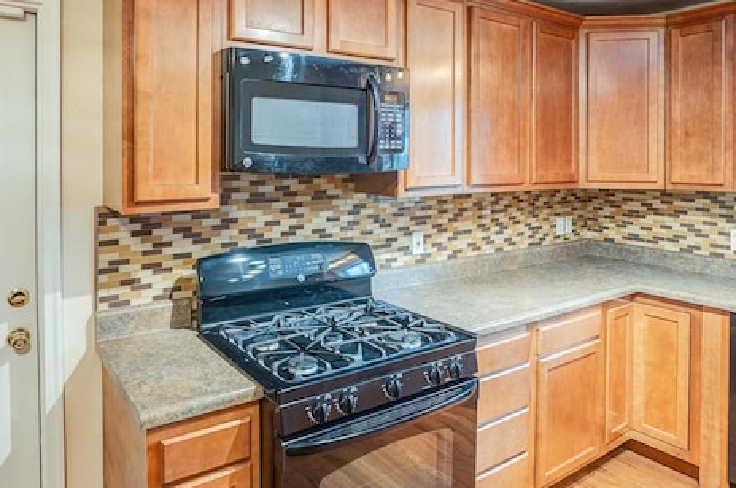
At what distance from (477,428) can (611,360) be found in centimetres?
96

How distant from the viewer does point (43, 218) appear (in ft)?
5.94

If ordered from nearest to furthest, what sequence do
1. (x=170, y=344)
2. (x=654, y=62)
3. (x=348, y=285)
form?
(x=170, y=344) < (x=348, y=285) < (x=654, y=62)

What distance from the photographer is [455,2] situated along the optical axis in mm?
2438

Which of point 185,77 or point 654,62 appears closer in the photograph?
point 185,77

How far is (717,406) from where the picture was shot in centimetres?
262

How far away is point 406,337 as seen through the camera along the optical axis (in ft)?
6.22

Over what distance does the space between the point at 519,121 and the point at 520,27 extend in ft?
1.37

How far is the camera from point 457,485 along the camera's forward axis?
6.38ft

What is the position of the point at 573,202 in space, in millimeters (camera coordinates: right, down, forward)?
(1225, -245, 3593)

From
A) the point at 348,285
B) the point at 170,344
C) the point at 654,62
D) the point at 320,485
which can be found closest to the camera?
the point at 320,485

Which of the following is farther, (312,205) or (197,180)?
(312,205)

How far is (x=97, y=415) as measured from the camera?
1961mm

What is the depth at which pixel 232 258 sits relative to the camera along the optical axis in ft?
6.74

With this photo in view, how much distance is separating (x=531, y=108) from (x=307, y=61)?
1311mm

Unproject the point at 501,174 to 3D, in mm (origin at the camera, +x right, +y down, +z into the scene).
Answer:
(599, -314, 2692)

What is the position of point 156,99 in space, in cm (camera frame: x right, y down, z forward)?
(-62, -42, 170)

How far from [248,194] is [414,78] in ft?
2.58

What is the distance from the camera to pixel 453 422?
1.90m

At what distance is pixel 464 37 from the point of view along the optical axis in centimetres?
250

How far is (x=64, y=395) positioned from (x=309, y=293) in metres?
0.92

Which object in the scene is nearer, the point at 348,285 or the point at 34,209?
the point at 34,209

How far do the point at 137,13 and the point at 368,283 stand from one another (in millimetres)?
1303
